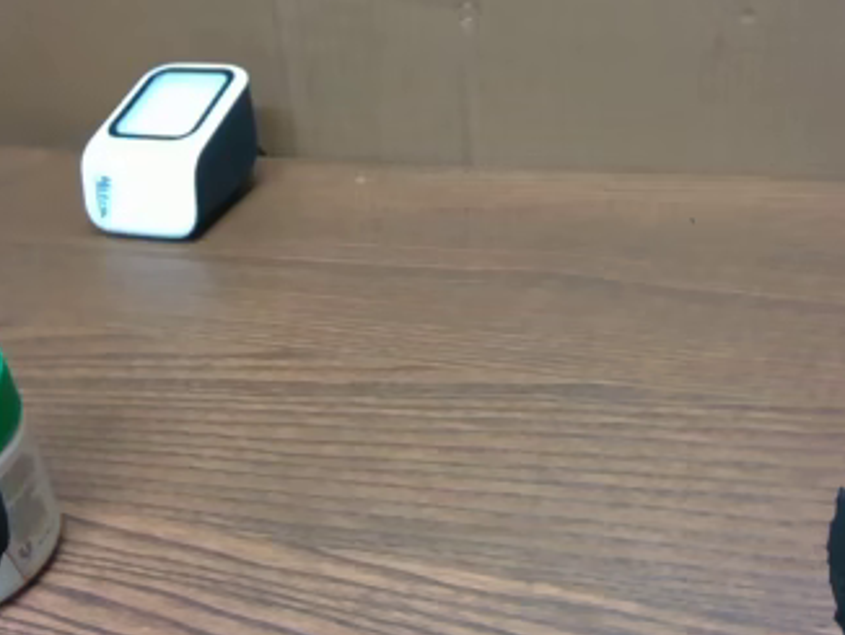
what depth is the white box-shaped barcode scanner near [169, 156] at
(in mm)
553
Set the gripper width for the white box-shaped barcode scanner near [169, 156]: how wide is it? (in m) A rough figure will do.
0.12
